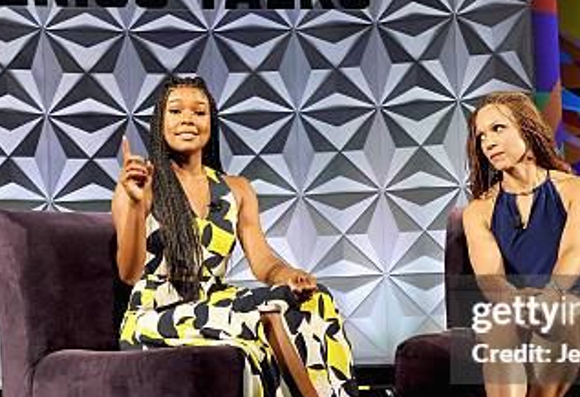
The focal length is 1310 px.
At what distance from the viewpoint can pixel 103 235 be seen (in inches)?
168

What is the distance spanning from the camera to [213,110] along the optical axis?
430cm

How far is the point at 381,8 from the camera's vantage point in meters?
7.31

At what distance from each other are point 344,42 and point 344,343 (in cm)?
357

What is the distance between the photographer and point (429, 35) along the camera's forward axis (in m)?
7.26

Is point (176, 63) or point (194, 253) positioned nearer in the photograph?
point (194, 253)

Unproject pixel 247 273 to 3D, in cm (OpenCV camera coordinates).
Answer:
(-23, 41, 713)

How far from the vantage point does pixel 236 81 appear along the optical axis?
7.26 metres

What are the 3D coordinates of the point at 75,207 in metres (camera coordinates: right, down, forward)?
(-1.14, 0.05, 7.03)

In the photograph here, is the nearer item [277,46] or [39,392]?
[39,392]

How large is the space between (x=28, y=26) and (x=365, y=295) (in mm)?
2334

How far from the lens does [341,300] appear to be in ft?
23.8

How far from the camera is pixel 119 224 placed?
4.04 meters

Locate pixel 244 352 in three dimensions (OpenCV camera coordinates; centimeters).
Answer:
(-13, 43, 366)

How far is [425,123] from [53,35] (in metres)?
2.08

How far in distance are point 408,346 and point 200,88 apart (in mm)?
1066

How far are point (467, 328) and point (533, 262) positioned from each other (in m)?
0.31

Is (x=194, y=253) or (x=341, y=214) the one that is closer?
(x=194, y=253)

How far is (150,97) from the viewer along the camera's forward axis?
7165 mm

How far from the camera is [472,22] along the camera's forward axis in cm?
721

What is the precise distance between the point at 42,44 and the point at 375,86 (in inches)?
72.0
